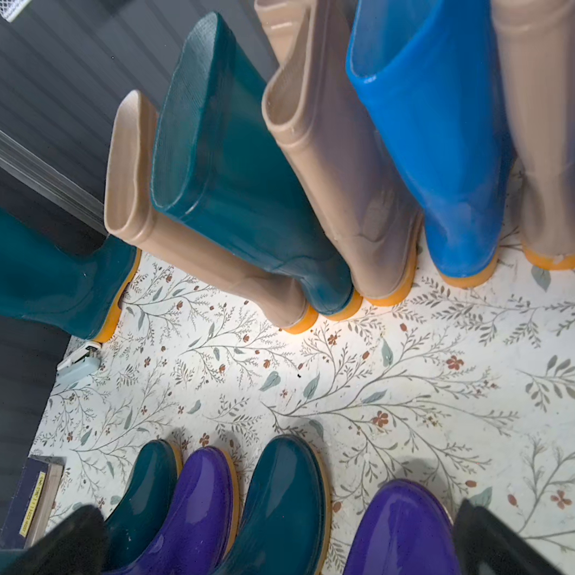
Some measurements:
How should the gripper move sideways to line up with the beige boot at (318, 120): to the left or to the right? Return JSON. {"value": "right"}
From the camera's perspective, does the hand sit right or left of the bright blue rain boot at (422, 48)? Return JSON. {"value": "left"}
